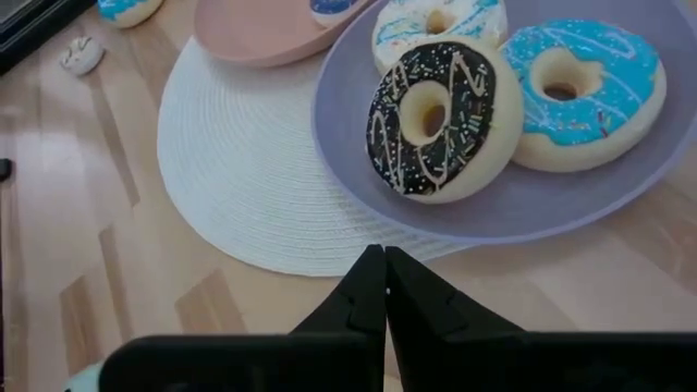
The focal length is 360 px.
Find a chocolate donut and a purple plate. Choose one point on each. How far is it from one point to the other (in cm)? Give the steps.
Chocolate donut: pixel (451, 75), depth ~ 15.7 cm
Purple plate: pixel (534, 205), depth ~ 17.2 cm
Offset in the image plane ~ 7.3 cm
Depth offset = 17.2 - 15.7 = 1.5 cm
Distance = sqrt(offset in the image plane**2 + depth offset**2) = sqrt(7.3**2 + 1.5**2) = 7.5 cm
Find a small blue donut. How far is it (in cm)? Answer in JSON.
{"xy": [582, 120], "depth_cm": 15.5}
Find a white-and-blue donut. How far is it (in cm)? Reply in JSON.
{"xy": [393, 25], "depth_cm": 21.4}
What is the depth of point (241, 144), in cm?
26.4
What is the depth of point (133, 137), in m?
0.32
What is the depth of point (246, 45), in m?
0.30
